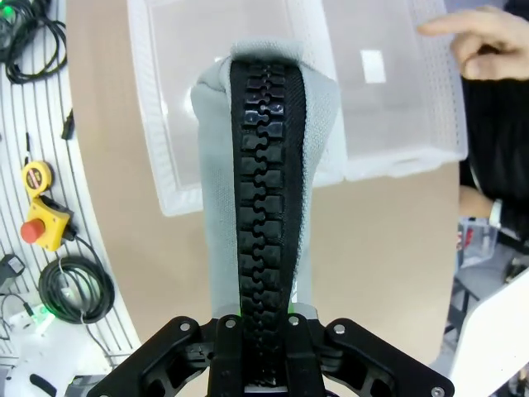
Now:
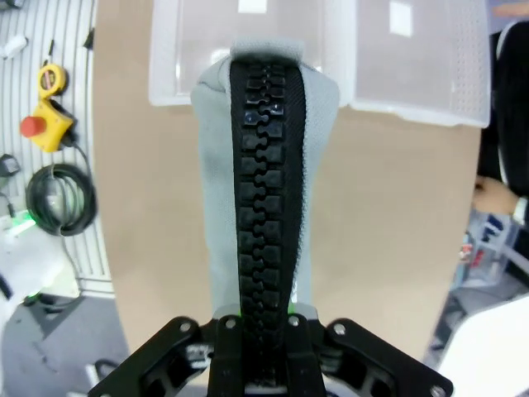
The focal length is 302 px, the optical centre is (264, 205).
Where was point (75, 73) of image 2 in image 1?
[59, 165]
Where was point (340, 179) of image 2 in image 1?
[341, 232]
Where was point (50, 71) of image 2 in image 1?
[34, 169]
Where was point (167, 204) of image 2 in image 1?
[190, 288]
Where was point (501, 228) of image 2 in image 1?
hidden
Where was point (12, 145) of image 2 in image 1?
[11, 246]
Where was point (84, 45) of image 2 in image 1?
[62, 136]
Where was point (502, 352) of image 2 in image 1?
[510, 328]
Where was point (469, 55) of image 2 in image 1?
[441, 90]
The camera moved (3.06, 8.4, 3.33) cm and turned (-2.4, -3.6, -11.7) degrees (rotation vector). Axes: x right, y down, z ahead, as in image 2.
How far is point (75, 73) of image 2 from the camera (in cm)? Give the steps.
Match in image 1: (59, 165)
Lens distortion: too large to triangulate
Depth ≈ 45.5 cm
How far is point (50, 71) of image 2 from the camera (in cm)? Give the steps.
Match in image 1: (34, 169)
Lens distortion: too large to triangulate
Depth ≈ 41.4 cm
